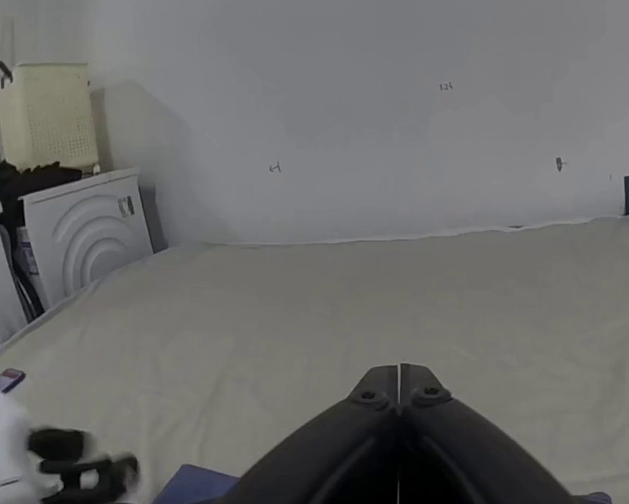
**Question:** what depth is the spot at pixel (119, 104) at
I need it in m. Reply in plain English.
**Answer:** Approximately 1.72 m.

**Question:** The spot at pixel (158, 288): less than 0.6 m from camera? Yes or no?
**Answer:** no

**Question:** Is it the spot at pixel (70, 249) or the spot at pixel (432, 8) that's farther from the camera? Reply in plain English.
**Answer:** I'd go with the spot at pixel (70, 249).

